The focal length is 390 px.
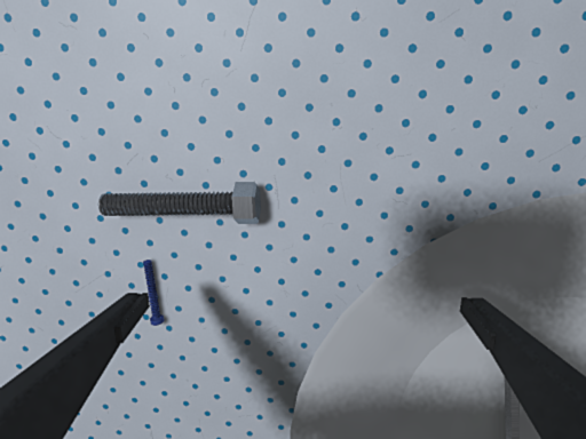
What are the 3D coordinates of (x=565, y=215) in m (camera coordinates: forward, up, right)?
(0.140, 0.001, 0.097)

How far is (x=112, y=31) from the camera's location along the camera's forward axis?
0.507ft

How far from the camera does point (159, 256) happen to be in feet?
0.593

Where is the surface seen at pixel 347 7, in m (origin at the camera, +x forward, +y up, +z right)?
(0.146, 0.079, 0.020)

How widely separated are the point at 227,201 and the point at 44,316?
0.117 meters

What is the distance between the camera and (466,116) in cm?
15.4

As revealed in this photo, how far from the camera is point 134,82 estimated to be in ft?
0.524

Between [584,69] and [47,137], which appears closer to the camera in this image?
[584,69]

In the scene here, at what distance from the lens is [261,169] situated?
0.166 meters

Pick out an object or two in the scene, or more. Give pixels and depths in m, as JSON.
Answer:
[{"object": "bolt", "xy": [187, 204], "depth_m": 0.160}, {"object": "hex key", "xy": [512, 413], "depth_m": 0.179}]

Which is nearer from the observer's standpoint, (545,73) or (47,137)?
(545,73)

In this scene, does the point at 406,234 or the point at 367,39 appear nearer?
the point at 367,39

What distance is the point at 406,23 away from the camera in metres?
0.146

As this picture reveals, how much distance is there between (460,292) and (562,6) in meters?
0.112

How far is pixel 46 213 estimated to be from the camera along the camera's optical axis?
17.9 centimetres

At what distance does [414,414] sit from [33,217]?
20.1 centimetres

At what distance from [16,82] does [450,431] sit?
9.87 inches

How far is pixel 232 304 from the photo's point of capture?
185mm
